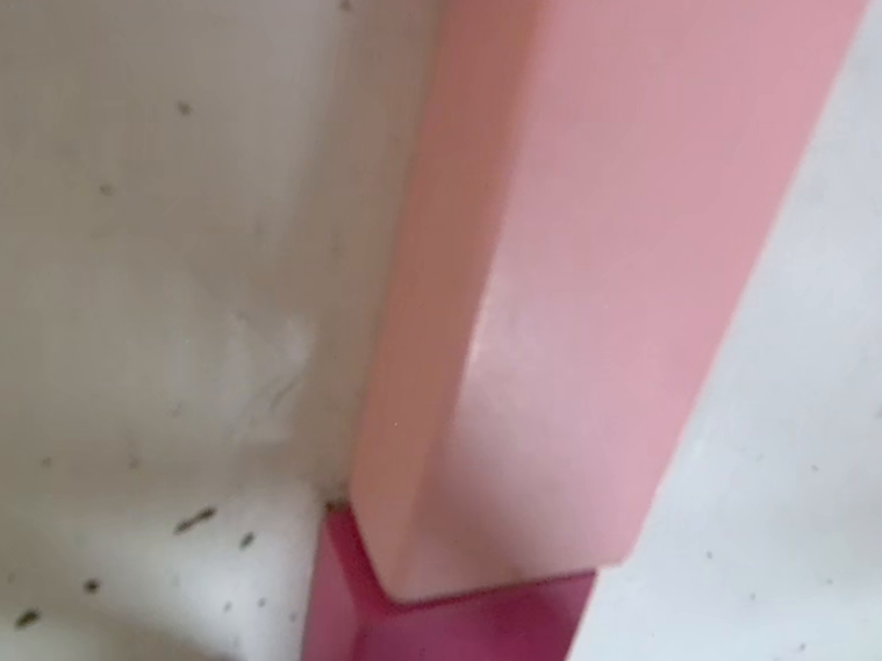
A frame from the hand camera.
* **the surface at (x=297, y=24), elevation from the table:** 0mm.
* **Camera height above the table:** 60mm.
